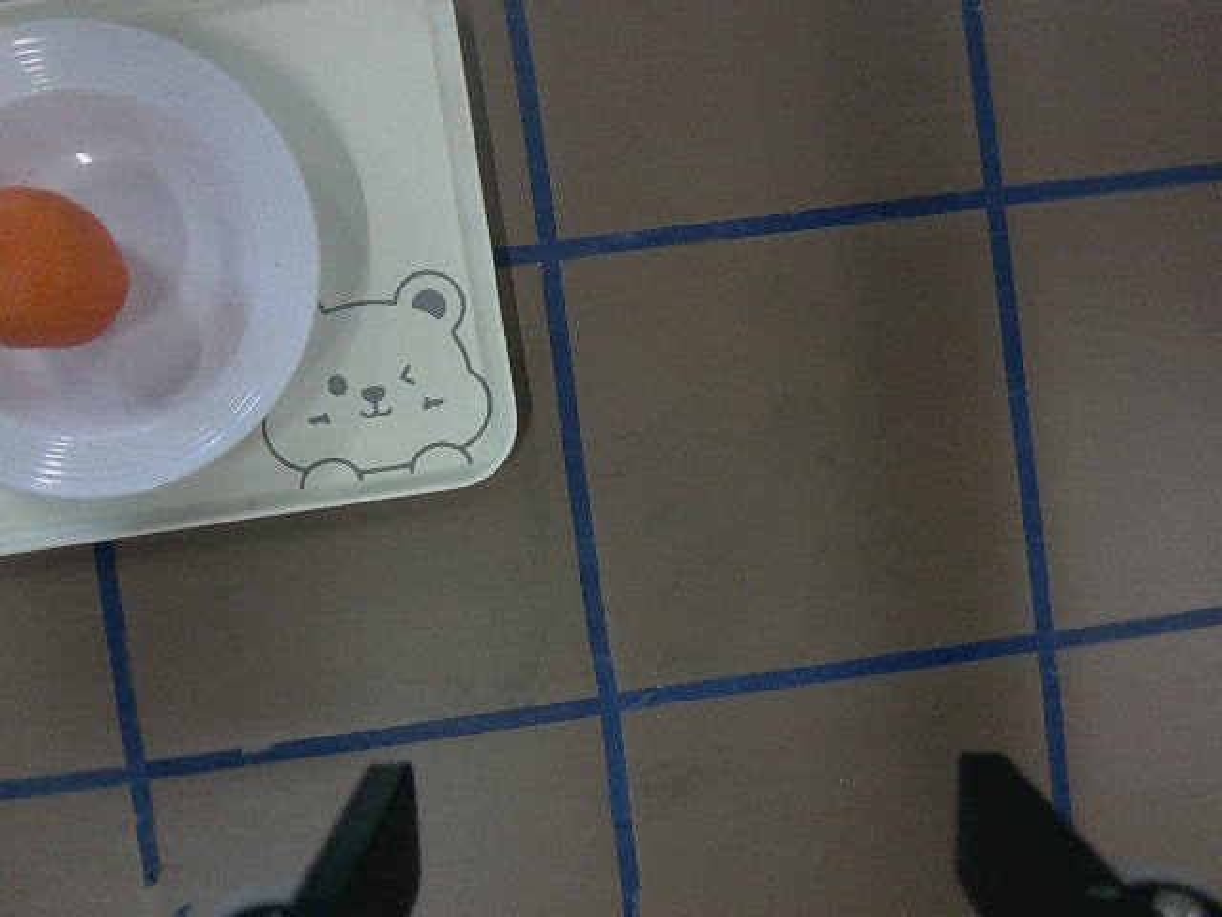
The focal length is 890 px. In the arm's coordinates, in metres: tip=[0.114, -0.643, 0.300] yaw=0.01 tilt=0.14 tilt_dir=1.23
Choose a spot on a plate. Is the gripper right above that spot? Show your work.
Plate: at (121, 123)
Spot straight below the gripper: (611, 583)
Offset right in the image ≈ -0.237 m
Offset up in the image ≈ 0.232 m
Image right, in the arm's axes = (cos(yaw), sin(yaw)) = (cos(0.01), sin(0.01)) = (1.000, 0.010)
Image up, in the arm's axes = (-sin(yaw), cos(yaw)) = (-0.010, 1.000)
Move = offset right × image right + offset up × image up = -0.237 × (1.000, 0.010) + 0.232 × (-0.010, 1.000) = (-0.239, 0.230) m
New position = tip + move = (0.114, -0.643) + (-0.239, 0.230) = (-0.125, -0.413) m
Distance to move = √((-0.239)² + 0.230²) = 0.332 m
Lined up (within 0.02 m)? 0.332 ≥ 0.02, so no
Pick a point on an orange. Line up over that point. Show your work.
Orange: at (65, 281)
Spot straight below the gripper: (611, 583)
Offset right in the image ≈ -0.239 m
Offset up in the image ≈ 0.145 m
Image right, in the arm's axes = (cos(yaw), sin(yaw)) = (cos(0.01), sin(0.01)) = (1.000, 0.010)
Image up, in the arm's axes = (-sin(yaw), cos(yaw)) = (-0.010, 1.000)
Move = offset right × image right + offset up × image up = -0.239 × (1.000, 0.010) + 0.145 × (-0.010, 1.000) = (-0.240, 0.143) m
New position = tip + move = (0.114, -0.643) + (-0.240, 0.143) = (-0.126, -0.500) m
Distance to move = √((-0.240)² + 0.143²) = 0.279 m
Lined up already (within 0.02 m)? 0.279 ≥ 0.02, so no
